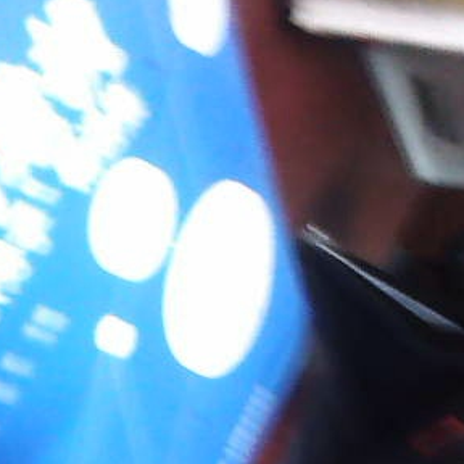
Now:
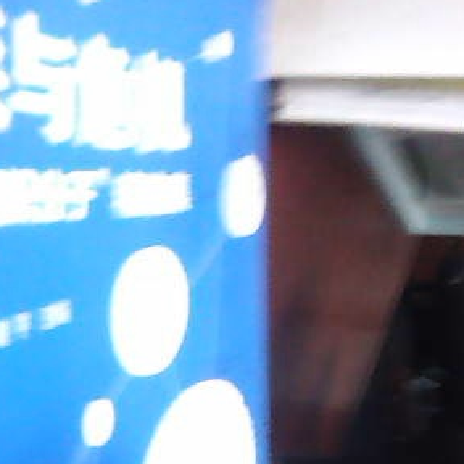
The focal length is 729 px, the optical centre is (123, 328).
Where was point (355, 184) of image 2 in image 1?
[366, 121]
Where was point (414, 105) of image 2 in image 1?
[422, 21]
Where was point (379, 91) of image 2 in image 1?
[389, 3]
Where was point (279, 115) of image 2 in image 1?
[292, 23]
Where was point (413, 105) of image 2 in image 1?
[420, 20]
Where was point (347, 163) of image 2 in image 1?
[360, 98]
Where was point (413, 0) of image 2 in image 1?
out of view
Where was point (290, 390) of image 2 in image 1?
hidden
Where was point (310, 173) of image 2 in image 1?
[321, 99]
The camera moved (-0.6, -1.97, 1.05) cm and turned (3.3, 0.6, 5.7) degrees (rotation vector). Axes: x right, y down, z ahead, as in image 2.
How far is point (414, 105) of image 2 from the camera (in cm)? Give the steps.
Same point in image 1: (422, 21)
Lens distortion: small
Corrected for the turn = (422, 21) rotated by (-3.3, -0.6, -5.7) degrees = (377, 44)
Disparity in y = 44 − 105 = -61 px
Pixels from centre = 44 − 328 = -284 px
Depth = (focal length × move down − pixels from centre × move ahead) / disparity = (729 × (-1.97) − (-284) × 1.05) / (-61) = (-1436.13 − (-298.2)) / (-61) = -1137.93 / (-61) = 18.7 cm
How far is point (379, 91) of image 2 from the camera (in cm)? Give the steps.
Same point in image 1: (389, 3)
Lens distortion: small
Corrected for the turn = (389, 3) rotated by (-3.3, -0.6, -5.7) degrees = (343, 30)
Disparity in y = 30 − 91 = -61 px
Pixels from centre = 30 − 328 = -298 px
Depth = (focal length × move down − pixels from centre × move ahead) / disparity = (729 × (-1.97) − (-298) × 1.05) / (-61) = (-1436.13 − (-312.9)) / (-61) = -1123.23 / (-61) = 18.4 cm
